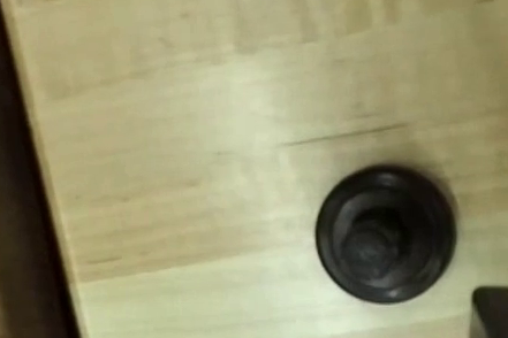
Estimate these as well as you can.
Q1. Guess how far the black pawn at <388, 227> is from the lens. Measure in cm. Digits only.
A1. 21.0

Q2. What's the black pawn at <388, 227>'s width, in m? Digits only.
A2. 0.035

